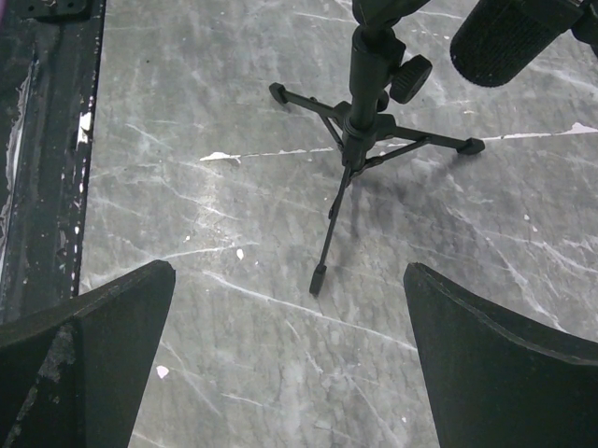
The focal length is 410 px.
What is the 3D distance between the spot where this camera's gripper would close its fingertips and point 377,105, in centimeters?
12.0

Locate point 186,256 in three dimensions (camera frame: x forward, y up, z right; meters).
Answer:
(0.329, -0.026, -0.091)

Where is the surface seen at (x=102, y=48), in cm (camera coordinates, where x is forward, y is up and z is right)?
(38.6, 16.9, -18.9)

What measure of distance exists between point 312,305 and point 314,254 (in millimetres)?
40

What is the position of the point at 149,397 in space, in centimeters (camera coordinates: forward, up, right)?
(30.4, -13.0, -11.3)

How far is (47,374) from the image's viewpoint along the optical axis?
7.9 cm

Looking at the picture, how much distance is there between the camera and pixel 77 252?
1.105ft

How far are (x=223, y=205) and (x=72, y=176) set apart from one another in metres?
0.140

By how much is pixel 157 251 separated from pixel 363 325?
0.575ft

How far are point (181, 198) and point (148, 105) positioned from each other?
0.097m

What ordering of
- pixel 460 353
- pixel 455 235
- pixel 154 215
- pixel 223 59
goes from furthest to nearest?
pixel 223 59
pixel 154 215
pixel 455 235
pixel 460 353

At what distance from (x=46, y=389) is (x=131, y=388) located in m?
0.041

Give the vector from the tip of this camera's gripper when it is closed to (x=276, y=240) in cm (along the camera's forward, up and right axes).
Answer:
(17.7, 0.5, -1.3)

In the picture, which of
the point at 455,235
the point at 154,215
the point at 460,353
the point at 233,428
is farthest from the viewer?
the point at 154,215

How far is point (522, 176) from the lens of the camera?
1.060ft

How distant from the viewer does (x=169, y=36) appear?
1.257ft

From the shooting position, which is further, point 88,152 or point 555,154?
point 88,152

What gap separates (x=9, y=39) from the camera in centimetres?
39.1

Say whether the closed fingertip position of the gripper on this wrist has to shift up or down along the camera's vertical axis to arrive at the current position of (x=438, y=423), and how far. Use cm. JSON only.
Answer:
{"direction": "down", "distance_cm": 3.9}

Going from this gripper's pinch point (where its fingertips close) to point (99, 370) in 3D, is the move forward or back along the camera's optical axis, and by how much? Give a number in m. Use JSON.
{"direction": "back", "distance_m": 0.051}

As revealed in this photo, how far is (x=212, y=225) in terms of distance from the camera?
334mm

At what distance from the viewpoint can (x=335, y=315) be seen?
30.8 centimetres

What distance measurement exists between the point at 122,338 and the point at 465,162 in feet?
0.976

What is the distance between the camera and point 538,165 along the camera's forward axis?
1.065 ft

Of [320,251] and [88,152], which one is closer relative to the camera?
[320,251]

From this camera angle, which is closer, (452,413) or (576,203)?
(452,413)

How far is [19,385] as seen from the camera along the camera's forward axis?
0.071m
